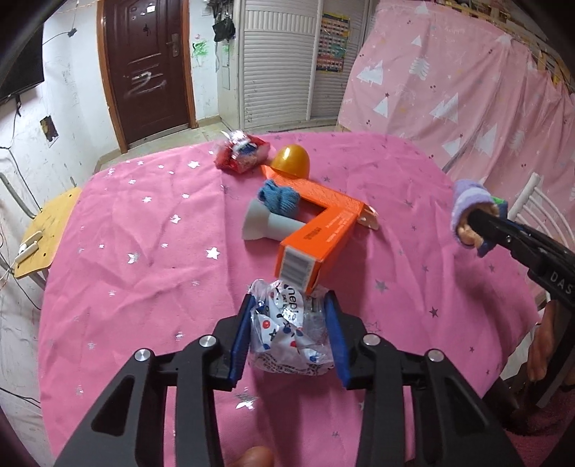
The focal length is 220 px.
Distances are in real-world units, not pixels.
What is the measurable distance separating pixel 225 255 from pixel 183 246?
1.54 inches

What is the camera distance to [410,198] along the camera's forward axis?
238mm

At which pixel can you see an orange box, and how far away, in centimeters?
(316, 247), 11.8 centimeters

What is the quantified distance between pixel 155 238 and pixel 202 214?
0.05 metres

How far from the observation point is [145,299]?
0.14 metres

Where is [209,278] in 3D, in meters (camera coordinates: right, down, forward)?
(-0.058, 0.024, 0.154)

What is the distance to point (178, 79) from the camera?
153.0cm

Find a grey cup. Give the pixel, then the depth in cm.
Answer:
(266,226), 16.4 cm

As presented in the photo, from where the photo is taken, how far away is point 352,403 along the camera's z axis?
0.343ft

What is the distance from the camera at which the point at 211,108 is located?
197.8 cm

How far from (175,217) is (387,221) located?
0.21 meters

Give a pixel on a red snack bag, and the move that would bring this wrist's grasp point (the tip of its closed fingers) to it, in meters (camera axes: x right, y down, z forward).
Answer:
(240,156), offset (-0.051, -0.130, 0.089)

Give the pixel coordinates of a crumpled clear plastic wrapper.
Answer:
(287, 334)

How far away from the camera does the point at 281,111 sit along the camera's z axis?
1825mm

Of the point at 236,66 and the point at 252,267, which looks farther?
the point at 236,66

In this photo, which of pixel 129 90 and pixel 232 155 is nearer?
pixel 232 155

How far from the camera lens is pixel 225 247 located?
0.17m

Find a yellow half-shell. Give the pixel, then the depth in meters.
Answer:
(290, 161), 0.205 meters

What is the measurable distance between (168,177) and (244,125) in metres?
1.85

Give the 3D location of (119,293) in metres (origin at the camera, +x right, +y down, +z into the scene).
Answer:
(-0.136, 0.039, 0.135)

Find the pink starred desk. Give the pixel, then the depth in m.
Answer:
(143, 251), 0.162 m

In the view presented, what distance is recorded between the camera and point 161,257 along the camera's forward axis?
0.16m

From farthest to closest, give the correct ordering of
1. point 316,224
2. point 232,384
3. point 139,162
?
point 139,162 > point 316,224 > point 232,384
